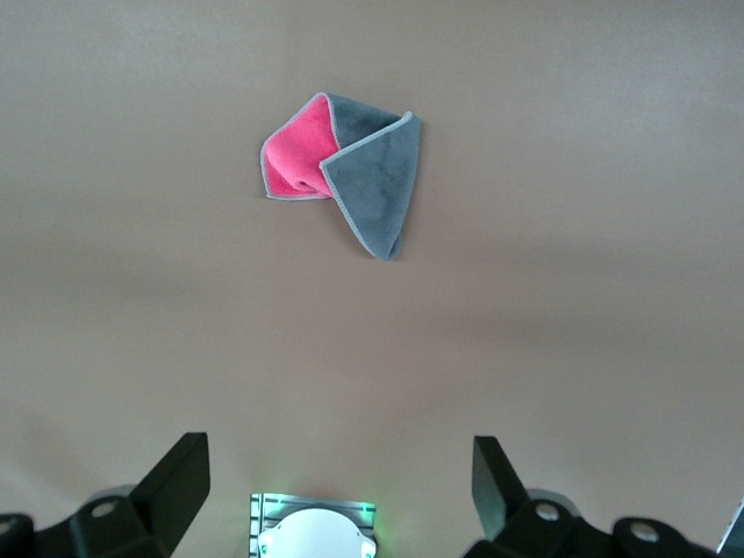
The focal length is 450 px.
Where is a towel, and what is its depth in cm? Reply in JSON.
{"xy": [343, 169], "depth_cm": 50.7}
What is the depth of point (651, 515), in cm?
70.0
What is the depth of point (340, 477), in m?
0.678
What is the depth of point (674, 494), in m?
0.688
